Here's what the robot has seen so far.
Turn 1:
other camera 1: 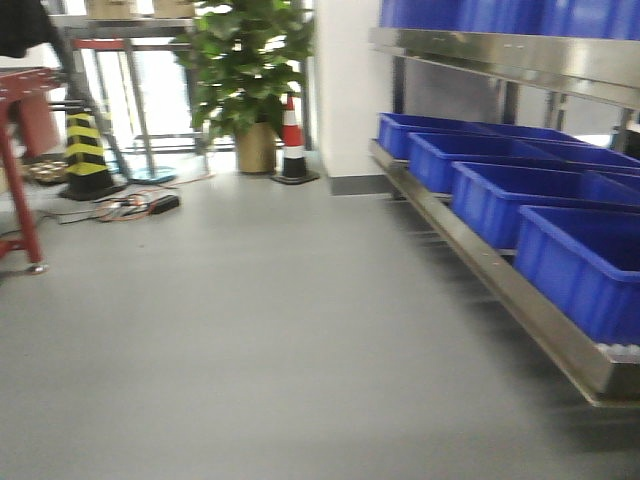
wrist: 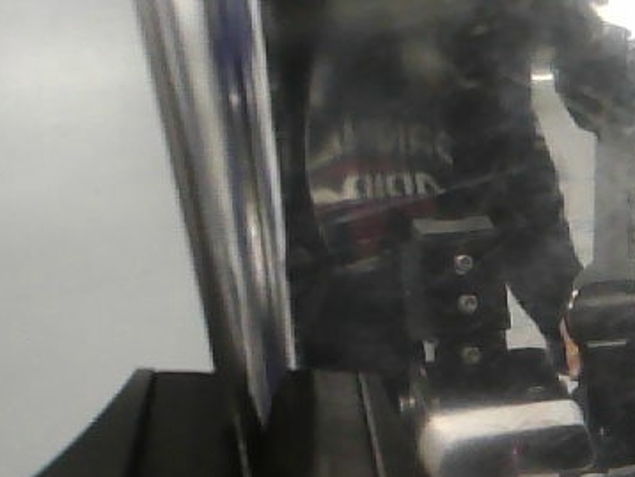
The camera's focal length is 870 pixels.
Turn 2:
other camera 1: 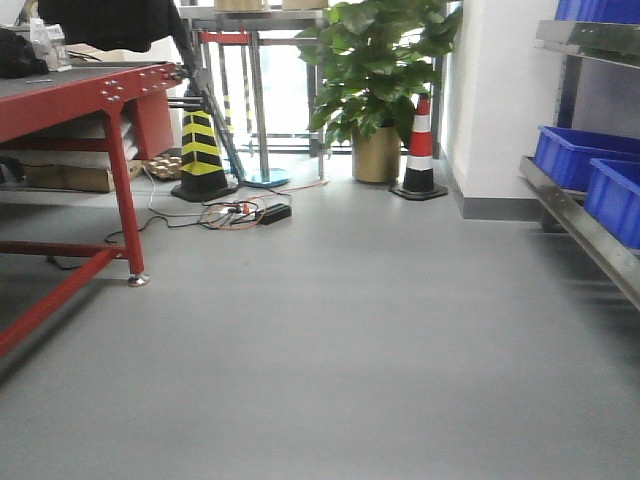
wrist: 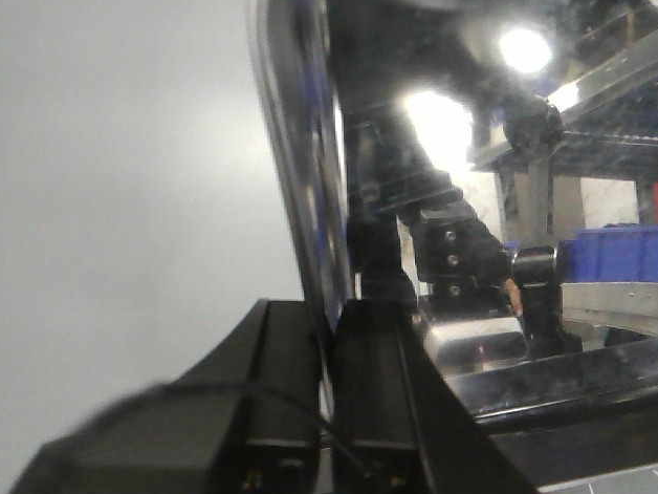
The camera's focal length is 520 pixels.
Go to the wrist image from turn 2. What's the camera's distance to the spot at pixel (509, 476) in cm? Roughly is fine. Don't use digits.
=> Seven centimetres.
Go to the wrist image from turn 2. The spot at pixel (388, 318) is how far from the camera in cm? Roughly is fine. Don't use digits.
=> Eleven centimetres.
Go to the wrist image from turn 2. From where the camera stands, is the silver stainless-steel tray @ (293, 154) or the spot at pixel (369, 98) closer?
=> The silver stainless-steel tray @ (293, 154).
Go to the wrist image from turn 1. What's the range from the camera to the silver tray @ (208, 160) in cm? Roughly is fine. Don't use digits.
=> Twenty centimetres.
